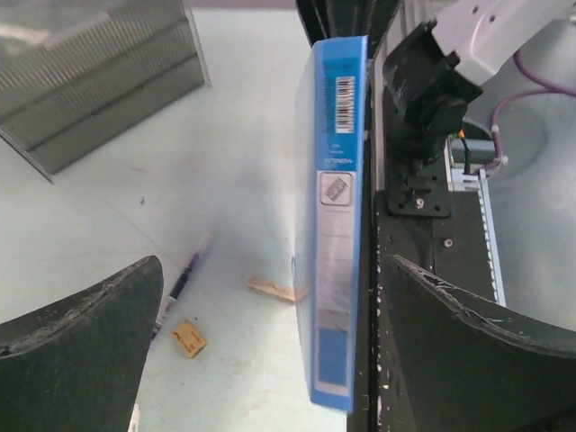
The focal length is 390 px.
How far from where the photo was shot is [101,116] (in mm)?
467

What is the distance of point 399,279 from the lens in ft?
0.424

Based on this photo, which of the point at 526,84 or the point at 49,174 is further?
the point at 526,84

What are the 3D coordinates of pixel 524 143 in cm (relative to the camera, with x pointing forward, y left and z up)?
(49.0, -29.3, 9.0)

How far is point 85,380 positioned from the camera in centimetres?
8.9

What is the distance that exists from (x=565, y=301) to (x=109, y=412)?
445 millimetres

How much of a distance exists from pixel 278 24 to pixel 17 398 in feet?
2.083

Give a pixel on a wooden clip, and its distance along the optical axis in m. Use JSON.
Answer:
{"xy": [274, 288], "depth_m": 0.396}

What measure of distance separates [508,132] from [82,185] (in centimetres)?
54.3

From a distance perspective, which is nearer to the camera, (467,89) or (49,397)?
(49,397)

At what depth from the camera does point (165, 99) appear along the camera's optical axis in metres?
0.518

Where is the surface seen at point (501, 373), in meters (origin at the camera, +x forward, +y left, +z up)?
(0.072, -0.039, -0.029)

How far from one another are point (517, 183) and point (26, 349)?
0.512 metres

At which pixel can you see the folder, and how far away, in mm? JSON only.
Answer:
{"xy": [335, 224], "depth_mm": 162}

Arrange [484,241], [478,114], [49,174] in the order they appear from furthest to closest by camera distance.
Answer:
[478,114]
[49,174]
[484,241]

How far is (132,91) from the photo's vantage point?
47.3 centimetres

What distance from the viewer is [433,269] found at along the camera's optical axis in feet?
1.370

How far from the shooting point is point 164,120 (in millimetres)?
523

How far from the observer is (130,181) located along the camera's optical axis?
18.89 inches
